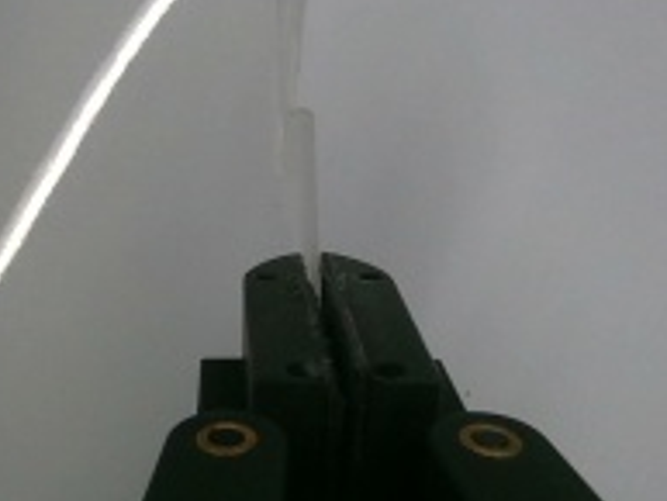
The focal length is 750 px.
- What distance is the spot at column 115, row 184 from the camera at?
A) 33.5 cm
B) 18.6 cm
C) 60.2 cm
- B
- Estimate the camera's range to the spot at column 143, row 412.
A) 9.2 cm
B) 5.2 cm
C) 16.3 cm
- C
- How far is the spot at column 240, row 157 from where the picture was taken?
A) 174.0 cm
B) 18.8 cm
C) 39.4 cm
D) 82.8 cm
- B
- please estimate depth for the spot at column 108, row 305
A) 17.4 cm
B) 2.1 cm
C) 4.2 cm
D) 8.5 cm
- A
